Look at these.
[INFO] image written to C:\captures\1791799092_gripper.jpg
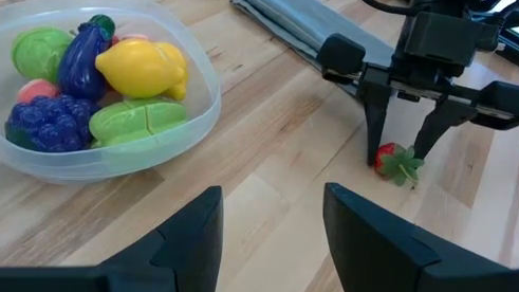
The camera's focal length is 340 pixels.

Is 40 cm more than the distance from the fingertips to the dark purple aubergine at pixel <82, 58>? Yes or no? yes
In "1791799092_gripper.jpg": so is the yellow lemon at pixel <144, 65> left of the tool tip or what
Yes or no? yes
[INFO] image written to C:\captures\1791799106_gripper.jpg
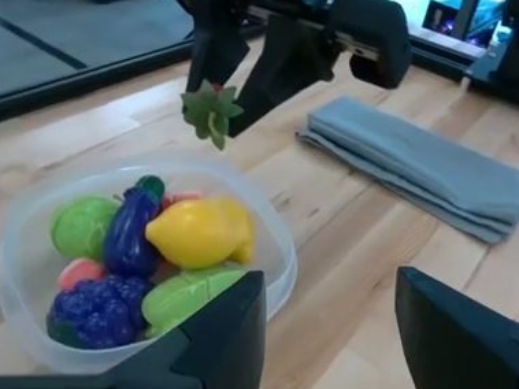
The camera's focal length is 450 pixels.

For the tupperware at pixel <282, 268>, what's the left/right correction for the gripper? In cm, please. left: 1.4 cm
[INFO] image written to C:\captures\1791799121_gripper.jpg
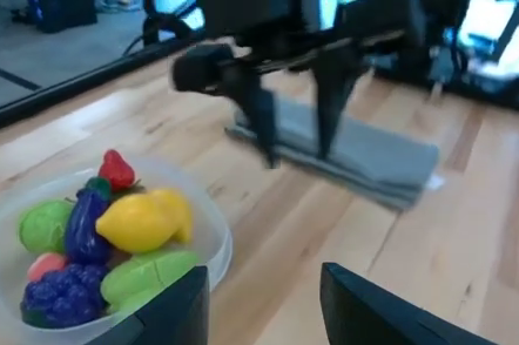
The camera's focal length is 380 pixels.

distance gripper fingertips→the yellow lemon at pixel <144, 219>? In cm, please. 17.5 cm
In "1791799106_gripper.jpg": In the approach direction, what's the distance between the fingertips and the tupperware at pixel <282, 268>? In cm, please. 15.9 cm
